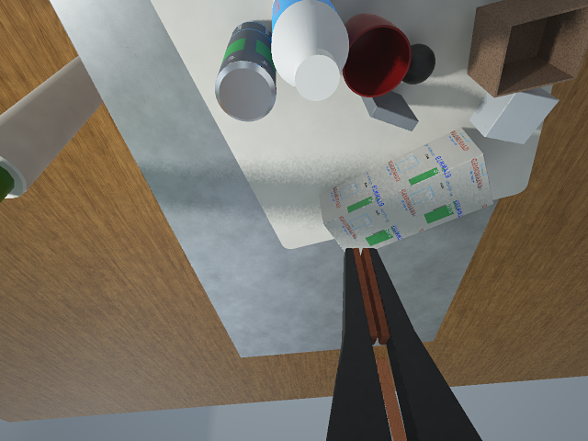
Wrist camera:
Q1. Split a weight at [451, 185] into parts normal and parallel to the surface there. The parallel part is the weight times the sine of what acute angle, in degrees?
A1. 0

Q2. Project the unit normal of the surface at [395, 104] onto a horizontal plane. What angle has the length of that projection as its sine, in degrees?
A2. 90

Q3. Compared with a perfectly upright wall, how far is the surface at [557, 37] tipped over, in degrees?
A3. 0

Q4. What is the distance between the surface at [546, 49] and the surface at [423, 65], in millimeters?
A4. 155

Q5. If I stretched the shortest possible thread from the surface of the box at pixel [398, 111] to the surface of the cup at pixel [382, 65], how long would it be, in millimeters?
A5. 15

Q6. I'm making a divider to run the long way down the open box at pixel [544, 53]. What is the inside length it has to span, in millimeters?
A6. 78

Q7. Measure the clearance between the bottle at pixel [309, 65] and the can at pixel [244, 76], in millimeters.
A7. 7

